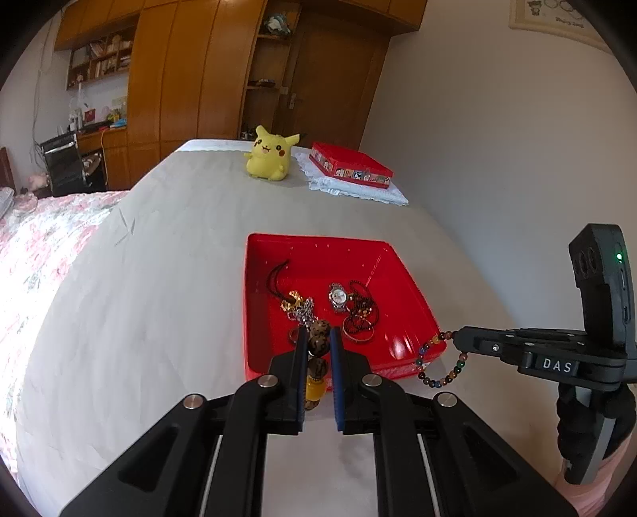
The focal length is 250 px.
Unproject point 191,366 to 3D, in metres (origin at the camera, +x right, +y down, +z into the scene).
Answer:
(-0.155, 0.117, 0.252)

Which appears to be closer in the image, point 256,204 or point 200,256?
point 200,256

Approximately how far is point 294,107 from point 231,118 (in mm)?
835

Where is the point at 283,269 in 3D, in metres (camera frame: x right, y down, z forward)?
(-0.061, -0.003, 0.416)

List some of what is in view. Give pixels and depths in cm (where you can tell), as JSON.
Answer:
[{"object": "red tray", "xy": [407, 280], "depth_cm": 37.6}, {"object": "red tin", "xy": [350, 165], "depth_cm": 72.5}, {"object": "brown wooden bead bracelet", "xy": [319, 346]}, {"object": "yellow Pikachu plush", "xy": [271, 157], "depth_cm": 62.3}]

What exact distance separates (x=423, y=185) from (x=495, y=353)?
165.1 centimetres

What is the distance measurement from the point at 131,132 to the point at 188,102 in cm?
61.3

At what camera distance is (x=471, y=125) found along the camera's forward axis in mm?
1016

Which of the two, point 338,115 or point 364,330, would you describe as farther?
point 338,115

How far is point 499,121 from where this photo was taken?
81.2 cm

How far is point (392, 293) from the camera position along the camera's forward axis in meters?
0.42

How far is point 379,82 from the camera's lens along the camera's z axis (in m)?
2.03

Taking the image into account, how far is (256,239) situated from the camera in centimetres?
37.2

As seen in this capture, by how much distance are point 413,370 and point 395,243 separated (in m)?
0.35

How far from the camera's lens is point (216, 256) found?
0.40 metres

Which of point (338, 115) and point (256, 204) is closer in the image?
point (256, 204)

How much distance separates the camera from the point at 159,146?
1634mm

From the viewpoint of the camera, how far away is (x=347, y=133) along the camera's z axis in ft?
8.16
